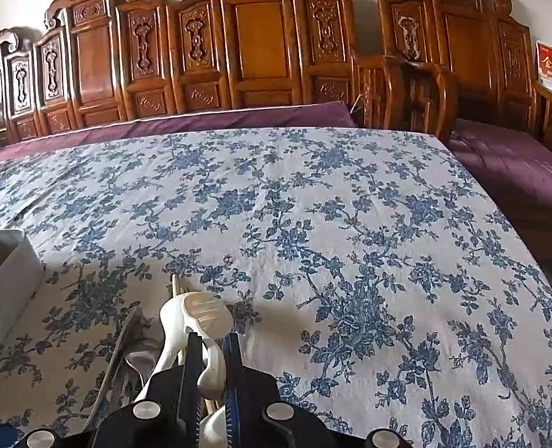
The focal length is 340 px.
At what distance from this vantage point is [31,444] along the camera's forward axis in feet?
0.161

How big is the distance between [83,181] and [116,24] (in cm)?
104.3

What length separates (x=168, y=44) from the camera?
1161 millimetres

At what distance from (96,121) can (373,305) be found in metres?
1.427

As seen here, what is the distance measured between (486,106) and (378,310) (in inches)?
49.98

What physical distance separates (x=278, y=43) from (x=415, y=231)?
3.426 ft

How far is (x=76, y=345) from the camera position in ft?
0.751

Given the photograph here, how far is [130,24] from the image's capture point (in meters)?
1.134

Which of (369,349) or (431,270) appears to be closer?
(369,349)

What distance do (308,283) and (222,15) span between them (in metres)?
1.201

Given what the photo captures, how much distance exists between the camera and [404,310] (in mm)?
260

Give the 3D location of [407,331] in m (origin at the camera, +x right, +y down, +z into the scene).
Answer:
(0.105, 0.080, 0.242)

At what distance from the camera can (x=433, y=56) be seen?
1.092 meters

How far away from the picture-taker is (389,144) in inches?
22.37

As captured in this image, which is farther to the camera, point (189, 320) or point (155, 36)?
point (155, 36)

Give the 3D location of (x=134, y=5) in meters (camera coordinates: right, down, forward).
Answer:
(-0.519, -0.922, 1.102)

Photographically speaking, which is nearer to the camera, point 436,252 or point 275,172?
point 436,252

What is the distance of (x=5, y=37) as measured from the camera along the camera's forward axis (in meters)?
1.123

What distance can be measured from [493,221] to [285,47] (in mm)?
1030

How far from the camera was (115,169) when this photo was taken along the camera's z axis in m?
0.528

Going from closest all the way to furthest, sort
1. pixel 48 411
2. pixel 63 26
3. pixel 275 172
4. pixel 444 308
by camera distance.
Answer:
pixel 48 411 → pixel 444 308 → pixel 275 172 → pixel 63 26

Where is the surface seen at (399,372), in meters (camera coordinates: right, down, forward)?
(0.091, 0.100, 0.213)

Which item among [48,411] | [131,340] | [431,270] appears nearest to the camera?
[48,411]
